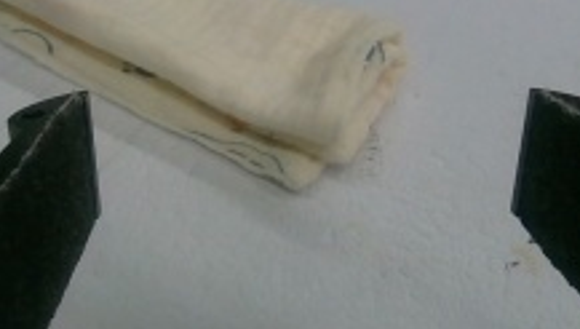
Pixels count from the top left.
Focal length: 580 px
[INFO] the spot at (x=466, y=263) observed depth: 17.6 centimeters.
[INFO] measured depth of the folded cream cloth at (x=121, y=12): 19.4 centimeters.
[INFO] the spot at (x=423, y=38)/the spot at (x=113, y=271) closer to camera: The spot at (x=113, y=271).
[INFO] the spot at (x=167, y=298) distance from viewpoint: 15.7 centimeters.
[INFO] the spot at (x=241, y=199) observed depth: 18.0 centimeters.
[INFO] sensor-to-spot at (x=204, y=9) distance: 21.3 centimeters.
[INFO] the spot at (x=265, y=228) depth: 17.5 centimeters.
